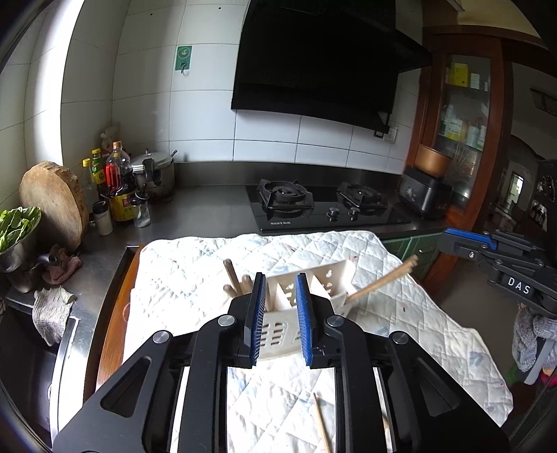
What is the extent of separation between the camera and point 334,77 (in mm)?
848

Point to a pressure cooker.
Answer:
(156,171)

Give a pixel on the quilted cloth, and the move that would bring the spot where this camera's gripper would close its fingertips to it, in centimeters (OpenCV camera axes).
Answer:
(187, 275), offset (-21.5, 8.2, 32.4)

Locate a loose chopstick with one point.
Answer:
[320,425]

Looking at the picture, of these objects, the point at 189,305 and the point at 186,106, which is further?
the point at 186,106

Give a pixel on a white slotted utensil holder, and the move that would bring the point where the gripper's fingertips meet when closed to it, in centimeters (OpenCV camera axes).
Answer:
(324, 282), offset (7.3, 6.2, 21.8)

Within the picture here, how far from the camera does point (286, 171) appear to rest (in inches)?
43.83

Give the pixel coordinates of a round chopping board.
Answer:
(52, 206)

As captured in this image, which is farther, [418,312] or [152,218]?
[152,218]

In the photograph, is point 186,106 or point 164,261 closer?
point 164,261

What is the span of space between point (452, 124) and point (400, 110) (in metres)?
0.38

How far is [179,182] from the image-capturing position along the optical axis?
3.174 ft

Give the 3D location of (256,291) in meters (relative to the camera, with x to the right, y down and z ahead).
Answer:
(-0.012, 0.032, 0.102)

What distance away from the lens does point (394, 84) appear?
914 millimetres

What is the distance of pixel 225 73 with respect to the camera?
79.5 centimetres

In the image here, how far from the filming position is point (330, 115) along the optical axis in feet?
3.19

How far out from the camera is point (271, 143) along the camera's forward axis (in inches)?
41.02

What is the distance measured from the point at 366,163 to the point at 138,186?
1247 millimetres

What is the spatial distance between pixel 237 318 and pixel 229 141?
1.03 m

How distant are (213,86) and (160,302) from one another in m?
0.92

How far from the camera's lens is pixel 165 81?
0.73 m

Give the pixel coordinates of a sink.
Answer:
(24, 366)

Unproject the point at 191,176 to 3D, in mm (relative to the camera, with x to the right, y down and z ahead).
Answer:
(-440, -242, 977)
